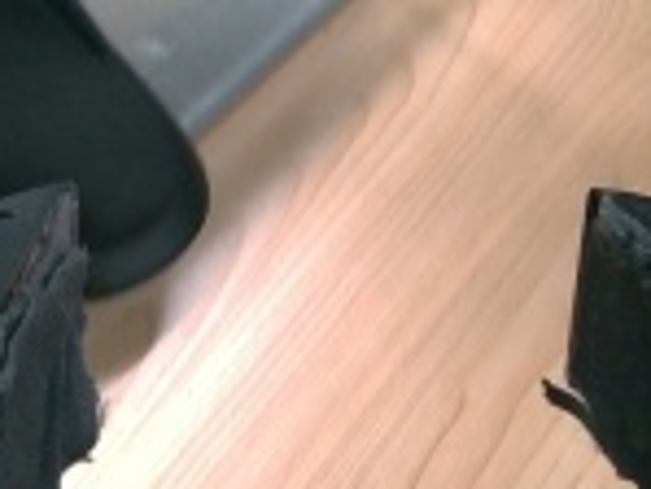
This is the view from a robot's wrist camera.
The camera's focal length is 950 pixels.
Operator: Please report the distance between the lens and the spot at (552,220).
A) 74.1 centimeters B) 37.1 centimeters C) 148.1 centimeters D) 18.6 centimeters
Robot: B
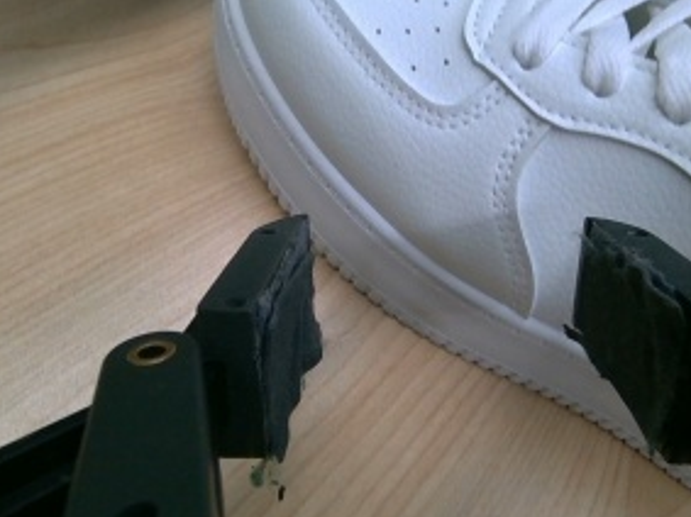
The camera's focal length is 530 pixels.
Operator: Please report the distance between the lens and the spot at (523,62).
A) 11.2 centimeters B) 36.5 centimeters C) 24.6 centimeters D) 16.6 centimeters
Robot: A
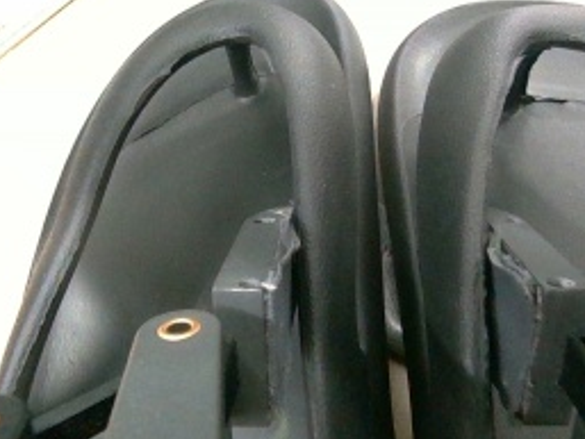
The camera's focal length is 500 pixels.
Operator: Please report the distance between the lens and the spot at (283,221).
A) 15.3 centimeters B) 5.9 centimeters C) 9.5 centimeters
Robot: C
